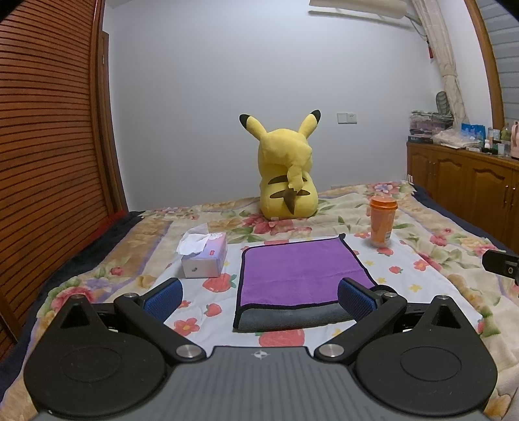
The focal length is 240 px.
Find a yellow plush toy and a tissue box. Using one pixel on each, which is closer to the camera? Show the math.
Yellow plush toy: at (287, 171), depth ~ 90.6 cm
Tissue box: at (204, 255), depth ~ 56.3 cm
Comparison: 56.3 < 90.6
Closer: tissue box
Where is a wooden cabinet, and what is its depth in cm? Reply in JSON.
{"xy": [467, 191], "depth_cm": 115.9}
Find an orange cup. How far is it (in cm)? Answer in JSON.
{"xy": [382, 222], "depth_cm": 60.2}
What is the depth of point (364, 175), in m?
1.951
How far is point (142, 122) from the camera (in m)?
1.723
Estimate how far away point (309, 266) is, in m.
0.578
